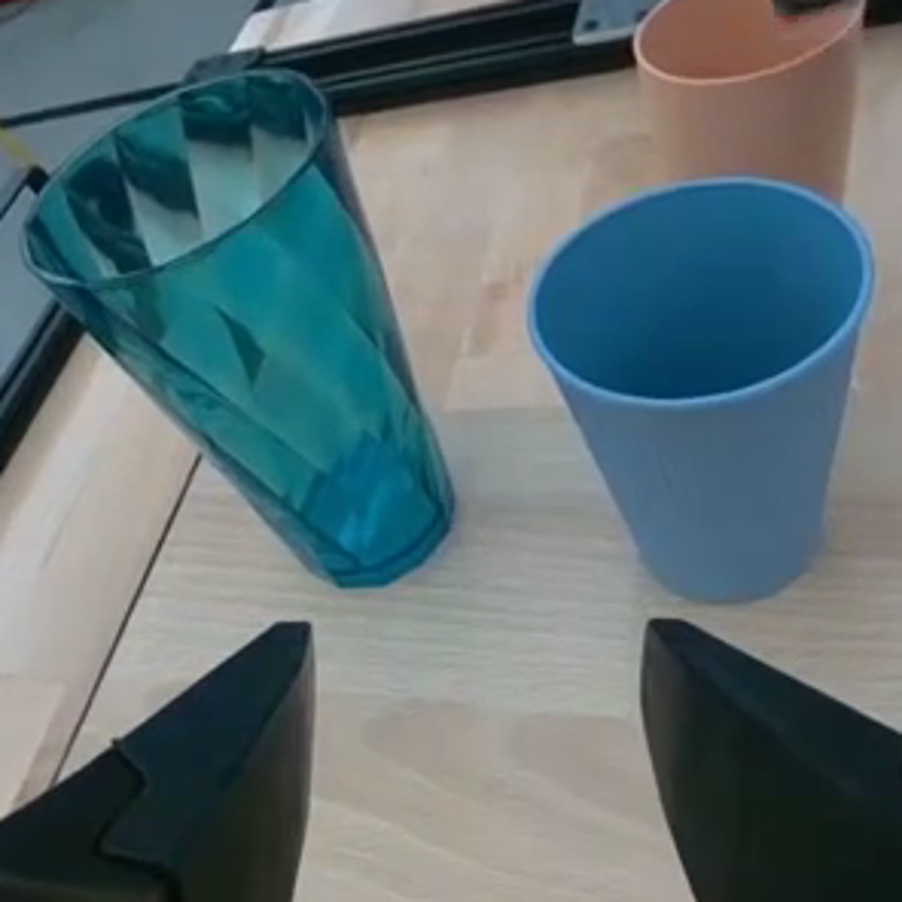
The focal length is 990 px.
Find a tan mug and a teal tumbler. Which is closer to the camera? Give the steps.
Tan mug: pixel (760, 123), depth ≈ 33.7 cm
Teal tumbler: pixel (205, 172), depth ≈ 29.8 cm
Compare the depths: 29.8 < 33.7
Closer to the camera: teal tumbler
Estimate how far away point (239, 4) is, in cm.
309.2
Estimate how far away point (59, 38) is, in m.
3.411
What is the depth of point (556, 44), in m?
0.597
